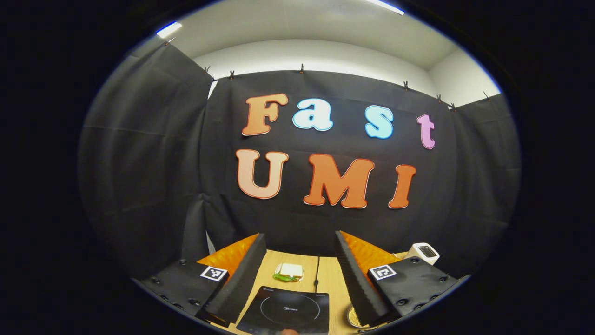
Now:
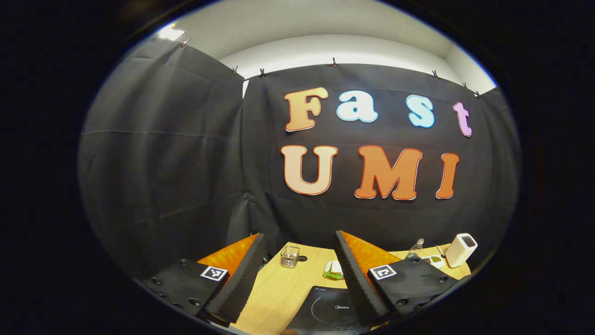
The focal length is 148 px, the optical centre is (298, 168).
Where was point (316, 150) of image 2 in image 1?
[268, 155]
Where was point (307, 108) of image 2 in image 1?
[265, 113]
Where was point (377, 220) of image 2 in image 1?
[326, 226]
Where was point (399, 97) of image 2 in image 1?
[359, 107]
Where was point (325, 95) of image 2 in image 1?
[285, 101]
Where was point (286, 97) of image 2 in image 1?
[248, 101]
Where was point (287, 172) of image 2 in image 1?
[240, 175]
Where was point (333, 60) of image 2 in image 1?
[301, 67]
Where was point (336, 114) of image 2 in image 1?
[292, 121]
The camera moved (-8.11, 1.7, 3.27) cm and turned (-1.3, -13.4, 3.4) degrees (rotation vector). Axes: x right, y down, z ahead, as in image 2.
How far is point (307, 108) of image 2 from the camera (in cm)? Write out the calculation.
In image 1: (265, 113)
Lens distortion: too large to triangulate
Depth: about 85.9 cm
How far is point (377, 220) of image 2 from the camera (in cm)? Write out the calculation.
In image 1: (326, 226)
Lens distortion: too large to triangulate
Depth: about 71.7 cm
